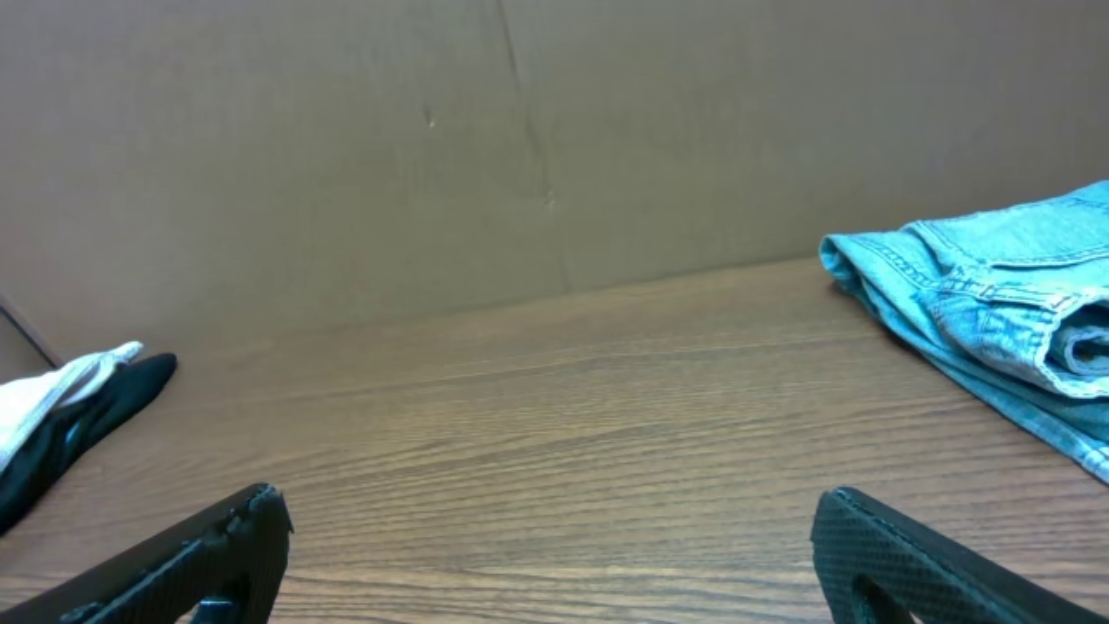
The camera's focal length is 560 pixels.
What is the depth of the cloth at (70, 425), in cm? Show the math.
Physical size ≈ 5.5 cm
Edges: (56, 409), (89, 447)
Apparent size = √((89 − 56)² + (447 − 409)²) = 50 px
Distance = focal length × physical size ÷ apparent size = 560 × 5.5 ÷ 50 = 61.6 cm
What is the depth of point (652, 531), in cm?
32.1
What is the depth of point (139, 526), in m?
0.445
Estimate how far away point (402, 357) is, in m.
0.607
